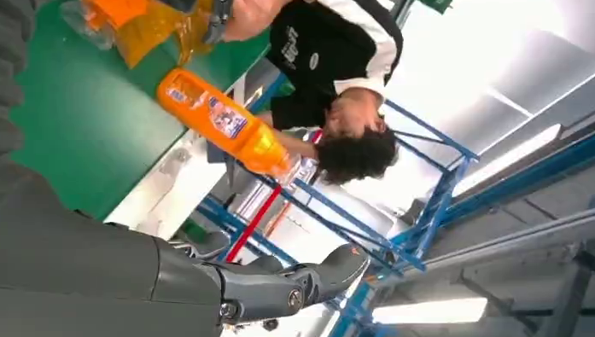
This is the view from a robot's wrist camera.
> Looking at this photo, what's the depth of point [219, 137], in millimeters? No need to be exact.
675 mm
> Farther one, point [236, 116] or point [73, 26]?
Point [236, 116]
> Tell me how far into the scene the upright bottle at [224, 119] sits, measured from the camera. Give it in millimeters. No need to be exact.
665 mm
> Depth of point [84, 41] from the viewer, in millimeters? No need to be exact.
467 mm
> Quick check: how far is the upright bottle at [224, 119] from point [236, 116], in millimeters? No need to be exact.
23 mm
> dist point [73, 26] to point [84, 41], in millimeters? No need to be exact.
50 mm
